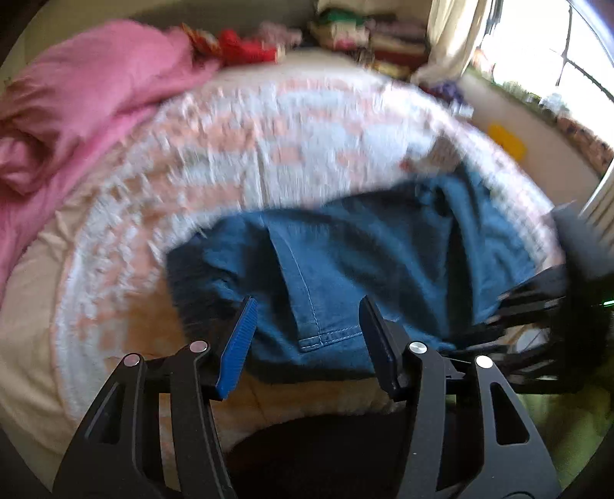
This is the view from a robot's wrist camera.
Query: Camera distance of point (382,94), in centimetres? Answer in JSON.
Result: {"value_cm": 59.7}
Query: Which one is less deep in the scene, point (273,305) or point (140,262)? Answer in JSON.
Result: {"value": "point (273,305)"}
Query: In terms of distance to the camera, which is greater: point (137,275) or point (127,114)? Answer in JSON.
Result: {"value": "point (127,114)"}
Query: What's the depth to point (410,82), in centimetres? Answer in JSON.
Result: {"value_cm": 132.1}
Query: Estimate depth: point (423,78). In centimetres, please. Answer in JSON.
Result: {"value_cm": 126.3}
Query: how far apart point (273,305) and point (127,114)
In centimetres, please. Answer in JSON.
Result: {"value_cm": 57.6}
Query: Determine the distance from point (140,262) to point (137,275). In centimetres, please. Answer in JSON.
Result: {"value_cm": 1.5}
